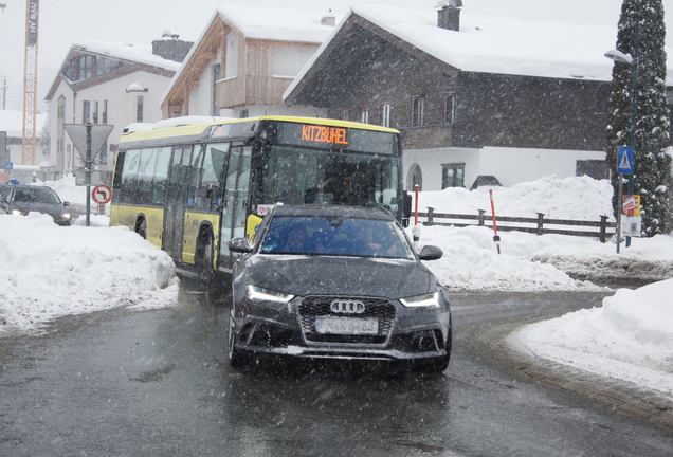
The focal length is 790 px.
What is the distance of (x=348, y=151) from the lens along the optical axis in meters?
13.0

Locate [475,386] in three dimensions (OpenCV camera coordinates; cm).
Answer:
(118, 134, 673)

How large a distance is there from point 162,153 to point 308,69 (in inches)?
900

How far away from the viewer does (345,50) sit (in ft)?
128

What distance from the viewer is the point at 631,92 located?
25672 millimetres

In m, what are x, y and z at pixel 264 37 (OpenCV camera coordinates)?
(-3.74, -9.87, 40.91)

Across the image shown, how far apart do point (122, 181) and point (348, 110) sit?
1011 inches

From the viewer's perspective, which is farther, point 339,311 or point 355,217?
point 355,217

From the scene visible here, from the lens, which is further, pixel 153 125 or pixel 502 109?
pixel 502 109

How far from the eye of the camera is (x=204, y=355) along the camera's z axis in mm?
7633

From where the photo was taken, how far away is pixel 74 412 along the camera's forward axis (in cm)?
547

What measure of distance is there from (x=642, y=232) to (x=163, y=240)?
1622cm

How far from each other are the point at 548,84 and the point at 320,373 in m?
31.6

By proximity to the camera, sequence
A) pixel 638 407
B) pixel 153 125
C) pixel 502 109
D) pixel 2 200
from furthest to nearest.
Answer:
pixel 502 109, pixel 2 200, pixel 153 125, pixel 638 407

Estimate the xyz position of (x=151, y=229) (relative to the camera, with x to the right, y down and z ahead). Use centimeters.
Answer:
(-399, 1, 1712)

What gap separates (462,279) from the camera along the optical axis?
15672 mm

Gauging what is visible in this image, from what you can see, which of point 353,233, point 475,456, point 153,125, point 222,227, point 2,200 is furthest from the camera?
point 2,200

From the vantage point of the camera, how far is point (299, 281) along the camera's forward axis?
6492 mm

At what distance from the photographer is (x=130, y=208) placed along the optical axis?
18719 millimetres

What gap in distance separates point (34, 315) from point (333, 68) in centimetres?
3225

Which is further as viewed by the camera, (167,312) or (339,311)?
(167,312)

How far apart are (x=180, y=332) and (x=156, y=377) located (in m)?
2.28

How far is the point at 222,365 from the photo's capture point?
720 cm
